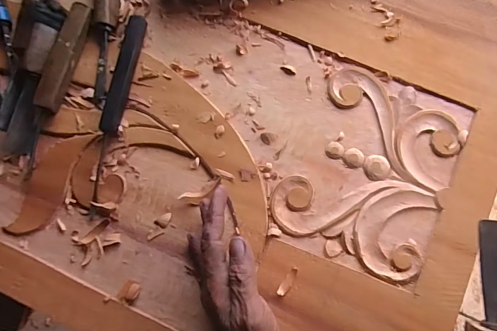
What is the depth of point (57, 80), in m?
0.443
